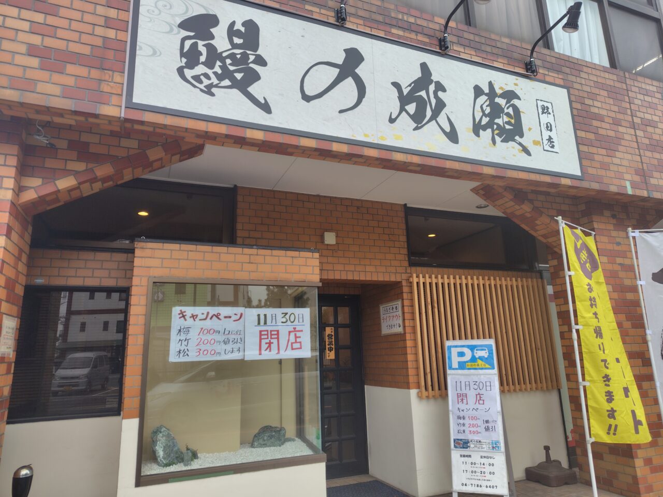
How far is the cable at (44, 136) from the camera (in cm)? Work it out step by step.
Opposite edges: (37, 120), (55, 148)
Real span ≈ 20.1 cm
Apparent span = √((55 - 37)² + (148 - 120)²) = 33 px
Focal length ≈ 440 px
Depth = focal length · real span / apparent span = 440 · 20.1 / 33 = 268.0 cm
